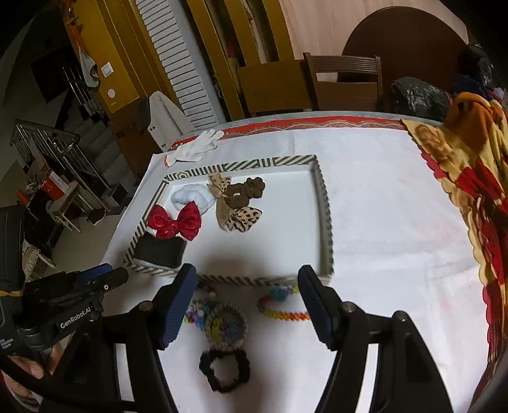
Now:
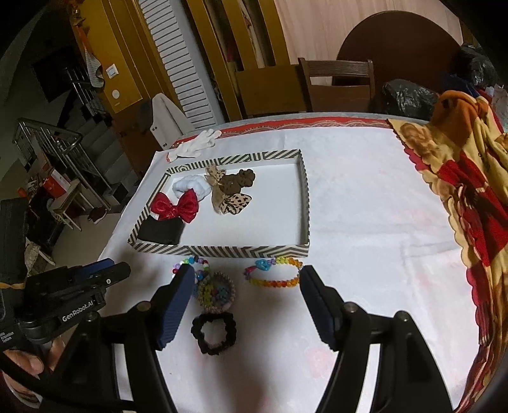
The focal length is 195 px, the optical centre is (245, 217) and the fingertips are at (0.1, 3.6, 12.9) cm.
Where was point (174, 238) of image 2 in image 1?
[175, 260]
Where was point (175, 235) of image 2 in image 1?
[175, 257]
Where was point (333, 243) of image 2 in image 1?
[355, 267]
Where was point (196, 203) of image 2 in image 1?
[198, 218]
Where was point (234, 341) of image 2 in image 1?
[248, 379]
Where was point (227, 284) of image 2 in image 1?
[238, 317]
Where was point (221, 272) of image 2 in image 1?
[231, 304]
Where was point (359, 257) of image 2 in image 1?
[383, 282]
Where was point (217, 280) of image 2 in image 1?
[227, 312]
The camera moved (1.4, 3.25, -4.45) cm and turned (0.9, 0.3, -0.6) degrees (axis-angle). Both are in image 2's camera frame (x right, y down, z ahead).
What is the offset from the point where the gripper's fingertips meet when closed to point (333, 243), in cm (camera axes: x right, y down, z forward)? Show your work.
Match in image 1: (355, 267)
Lens distortion: too large to triangulate
Estimated depth ≈ 26.6 cm
Right of the camera ≈ 13.0 cm
Down from the camera ≈ 3.9 cm
Offset = (right, down, depth) - fingertips = (13.0, 3.9, 26.6) - (0.1, 3.6, 12.9) = (12.9, 0.3, 13.7) cm
Between the fingers? no
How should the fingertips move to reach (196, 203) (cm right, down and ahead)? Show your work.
Match in image 1: (198, 218)
Lens distortion: small
With the camera's turn undone = (198, 218) rotated by (-0.9, -0.3, 0.6) degrees = (197, 221)
Shift in y = 221 - 203 = 18 px
Pixels from centre = 221 - 217 = 4 px
Depth = (focal length * move down - pixels from centre * move ahead) / shift = (195 * 3.25 - 4 * (-4.45)) / 18 = (633.75 - (-17.8)) / 18 = 651.55 / 18 = 36.2 cm
Right of the camera ≈ -9.4 cm
Down from the camera ≈ -2.6 cm
Offset = (right, down, depth) - fingertips = (-9.4, -2.6, 36.2) - (0.1, 3.6, 12.9) = (-9.5, -6.2, 23.3) cm
Between the fingers? no
